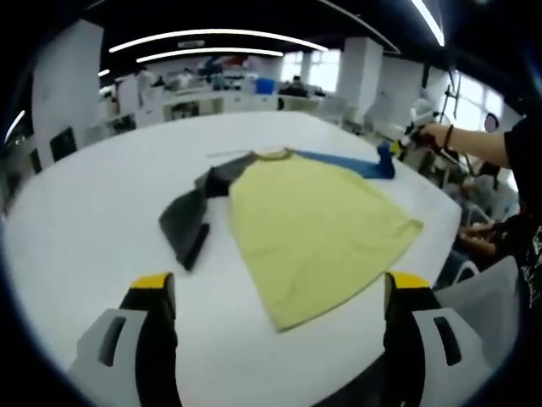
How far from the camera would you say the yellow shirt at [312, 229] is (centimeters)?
It's roughly 29.1 centimeters from the lens.
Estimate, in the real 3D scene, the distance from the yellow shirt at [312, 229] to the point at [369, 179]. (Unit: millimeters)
Straight line: 293 millimeters.
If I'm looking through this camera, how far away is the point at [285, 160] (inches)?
It's roughly 18.9 inches from the lens.
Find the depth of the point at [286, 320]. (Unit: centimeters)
The camera is 17.2 centimeters from the point at [286, 320].
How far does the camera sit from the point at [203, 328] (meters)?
0.150 meters from the camera.
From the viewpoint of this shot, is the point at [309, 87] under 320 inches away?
yes
